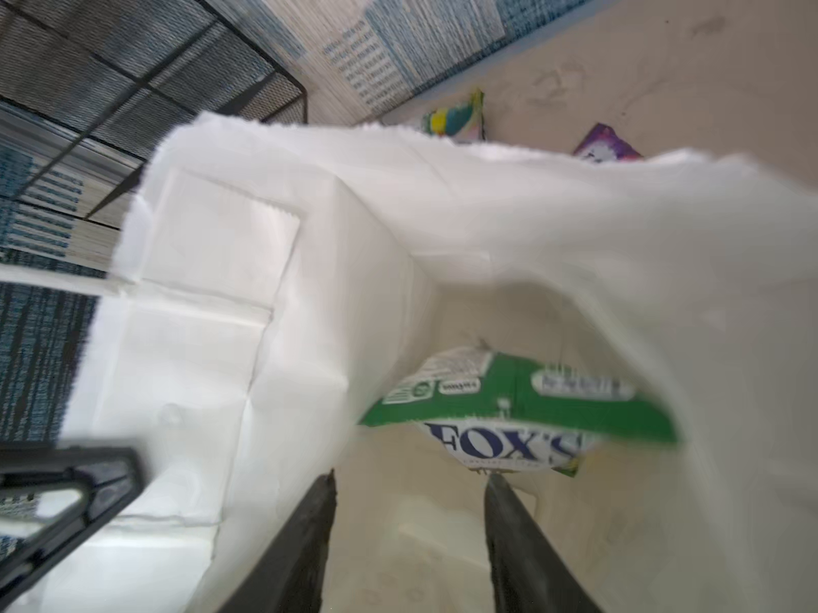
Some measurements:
(1) How much left-right adjustment before the fingers are lined up with the paper bag at 242,317, in centimeters?
Solution: left 6.1 centimetres
(2) I want to point straight at the paper bag at 242,317. In my camera view, up or down?
Solution: up
(3) how far in front of the tool tip is the paper bag at 242,317, along the approach
Measure in centimeters.
Solution: 5.3 centimetres
